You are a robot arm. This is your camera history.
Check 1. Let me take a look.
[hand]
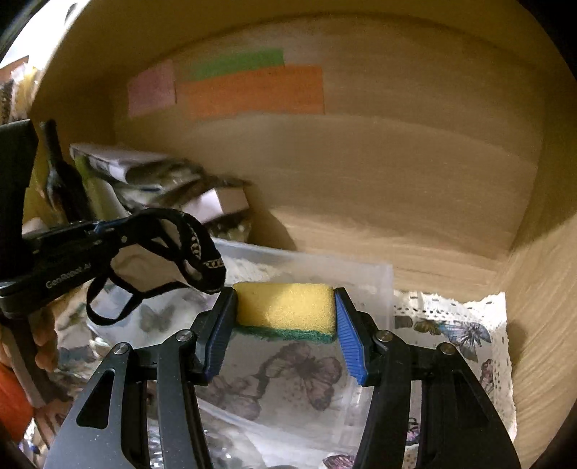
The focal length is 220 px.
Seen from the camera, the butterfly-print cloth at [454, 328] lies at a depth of 0.18 m.
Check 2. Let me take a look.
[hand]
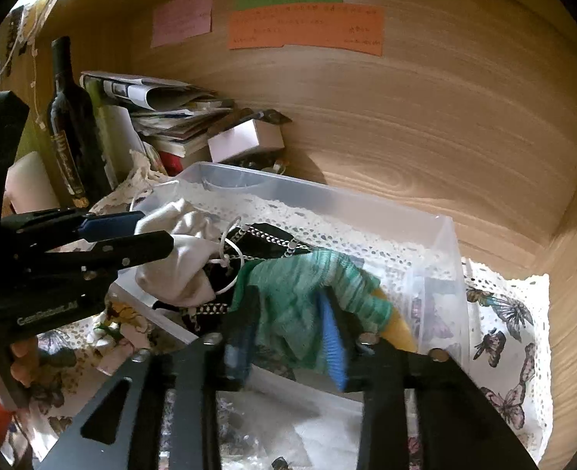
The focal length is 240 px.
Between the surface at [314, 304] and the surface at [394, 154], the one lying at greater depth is the surface at [394, 154].
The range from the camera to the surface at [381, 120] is 0.24 m.
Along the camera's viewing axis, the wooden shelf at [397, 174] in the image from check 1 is 0.24 m out.
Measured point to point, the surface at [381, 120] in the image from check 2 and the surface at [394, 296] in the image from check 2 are 0.20 m apart.
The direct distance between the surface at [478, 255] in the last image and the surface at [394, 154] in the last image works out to 0.20 m.
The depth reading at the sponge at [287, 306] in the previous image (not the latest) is 0.11 m.
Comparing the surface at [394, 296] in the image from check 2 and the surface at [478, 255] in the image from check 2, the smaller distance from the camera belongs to the surface at [394, 296] in the image from check 2.
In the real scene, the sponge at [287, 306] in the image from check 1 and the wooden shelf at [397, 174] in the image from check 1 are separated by 0.22 m, point to point.
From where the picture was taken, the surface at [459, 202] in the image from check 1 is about 0.22 m away.
